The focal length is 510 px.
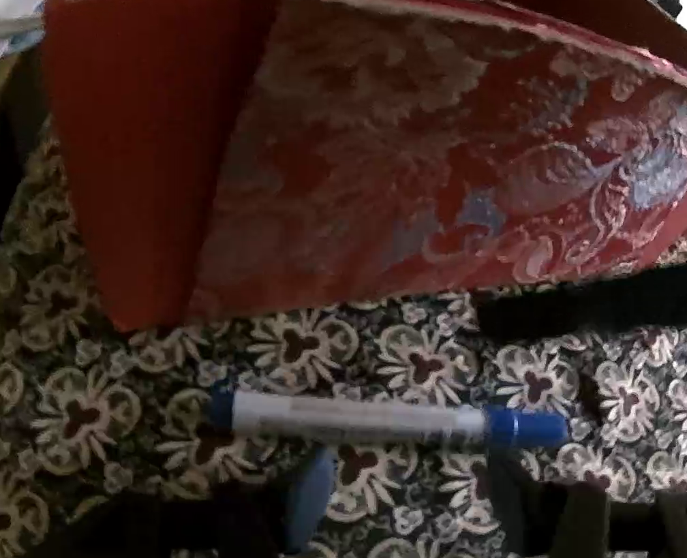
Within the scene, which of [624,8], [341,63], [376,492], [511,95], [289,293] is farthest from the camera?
[624,8]

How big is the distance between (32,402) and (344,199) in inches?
5.15

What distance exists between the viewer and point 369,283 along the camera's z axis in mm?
191

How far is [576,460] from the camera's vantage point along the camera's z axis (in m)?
0.18

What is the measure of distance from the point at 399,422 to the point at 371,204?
0.07 m

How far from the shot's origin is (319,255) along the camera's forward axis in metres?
0.17

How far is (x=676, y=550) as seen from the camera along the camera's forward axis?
0.184 ft

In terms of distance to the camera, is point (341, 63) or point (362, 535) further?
point (362, 535)

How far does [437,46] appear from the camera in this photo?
113 millimetres

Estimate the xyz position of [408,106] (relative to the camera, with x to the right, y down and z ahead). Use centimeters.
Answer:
(1.6, -4.6, 12.8)

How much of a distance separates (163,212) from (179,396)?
67 mm

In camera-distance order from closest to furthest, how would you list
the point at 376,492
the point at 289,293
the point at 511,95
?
the point at 511,95
the point at 376,492
the point at 289,293

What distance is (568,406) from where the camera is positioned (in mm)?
195

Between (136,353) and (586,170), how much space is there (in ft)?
0.58

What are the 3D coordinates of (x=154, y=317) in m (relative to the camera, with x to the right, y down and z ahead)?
(-0.068, 0.012, 0.173)

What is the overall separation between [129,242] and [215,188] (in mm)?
33

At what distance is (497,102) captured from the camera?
0.13 metres

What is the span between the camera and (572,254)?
0.22m

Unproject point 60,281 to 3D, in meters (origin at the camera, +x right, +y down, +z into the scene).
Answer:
(-0.117, -0.002, 0.186)

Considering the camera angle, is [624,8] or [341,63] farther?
[624,8]

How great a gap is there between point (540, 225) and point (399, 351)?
76 mm

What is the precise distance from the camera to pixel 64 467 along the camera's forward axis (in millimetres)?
143
